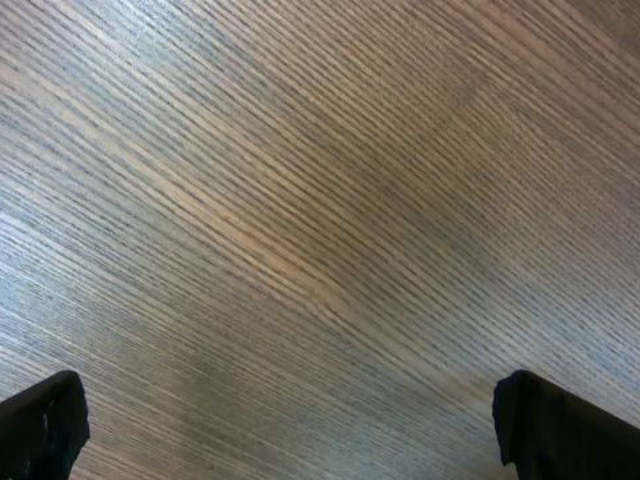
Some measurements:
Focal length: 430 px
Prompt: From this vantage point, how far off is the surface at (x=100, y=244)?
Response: around 0.148 meters

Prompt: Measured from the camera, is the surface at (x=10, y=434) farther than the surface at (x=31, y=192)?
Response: no

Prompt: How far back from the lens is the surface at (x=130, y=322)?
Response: around 0.156 meters

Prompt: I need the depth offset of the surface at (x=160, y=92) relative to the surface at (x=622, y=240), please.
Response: around -0.030 meters

